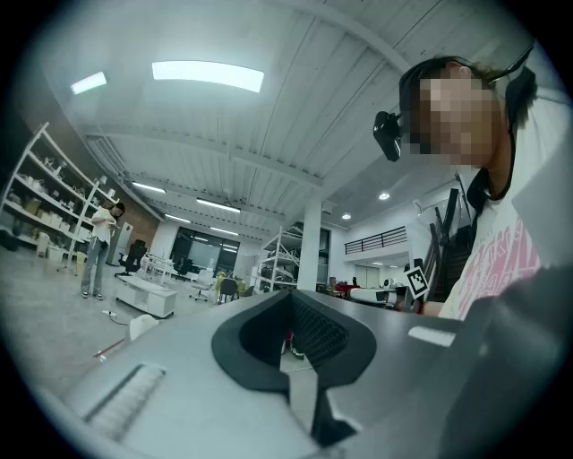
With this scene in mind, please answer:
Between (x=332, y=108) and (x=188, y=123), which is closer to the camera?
(x=332, y=108)

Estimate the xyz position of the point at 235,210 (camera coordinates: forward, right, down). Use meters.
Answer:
(3.419, -1.415, -0.427)

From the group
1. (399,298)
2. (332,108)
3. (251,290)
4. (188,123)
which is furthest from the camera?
(251,290)

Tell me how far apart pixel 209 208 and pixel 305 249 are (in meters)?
3.87

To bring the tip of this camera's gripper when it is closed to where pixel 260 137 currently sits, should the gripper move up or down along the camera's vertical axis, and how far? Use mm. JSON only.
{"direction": "up", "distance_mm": 1392}

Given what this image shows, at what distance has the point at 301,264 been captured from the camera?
7.787 feet

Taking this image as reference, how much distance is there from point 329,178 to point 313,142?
2.459 ft

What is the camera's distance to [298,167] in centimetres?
231.3

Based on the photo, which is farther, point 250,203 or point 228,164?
point 250,203

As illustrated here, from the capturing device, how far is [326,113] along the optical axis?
4.459 ft

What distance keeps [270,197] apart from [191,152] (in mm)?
2052

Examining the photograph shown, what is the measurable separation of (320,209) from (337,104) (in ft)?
6.06

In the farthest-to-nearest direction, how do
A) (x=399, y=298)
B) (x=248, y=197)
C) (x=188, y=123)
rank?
1. (x=248, y=197)
2. (x=188, y=123)
3. (x=399, y=298)

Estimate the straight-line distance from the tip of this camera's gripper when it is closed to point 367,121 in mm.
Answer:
2107

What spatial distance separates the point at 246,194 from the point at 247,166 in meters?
1.02

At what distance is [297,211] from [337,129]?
212.9cm

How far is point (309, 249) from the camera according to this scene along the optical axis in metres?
2.39

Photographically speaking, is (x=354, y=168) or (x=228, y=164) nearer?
(x=354, y=168)

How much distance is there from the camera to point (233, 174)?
8.798ft

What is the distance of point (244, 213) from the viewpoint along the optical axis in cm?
455.0

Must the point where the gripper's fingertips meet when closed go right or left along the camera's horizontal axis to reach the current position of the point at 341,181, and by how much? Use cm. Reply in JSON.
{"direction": "right", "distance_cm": 87.0}

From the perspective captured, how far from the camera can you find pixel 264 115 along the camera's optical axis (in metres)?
1.47

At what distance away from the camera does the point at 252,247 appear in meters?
6.40

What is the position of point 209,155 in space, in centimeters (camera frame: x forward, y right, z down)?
(219.5, -151.7, -135.1)

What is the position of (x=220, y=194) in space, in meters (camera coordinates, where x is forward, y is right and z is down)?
(3.476, -1.884, -0.896)

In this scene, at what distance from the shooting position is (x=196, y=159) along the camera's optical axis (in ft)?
7.49

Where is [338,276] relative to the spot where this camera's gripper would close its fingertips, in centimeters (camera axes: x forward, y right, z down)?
(845.0, 338.3, 334.7)
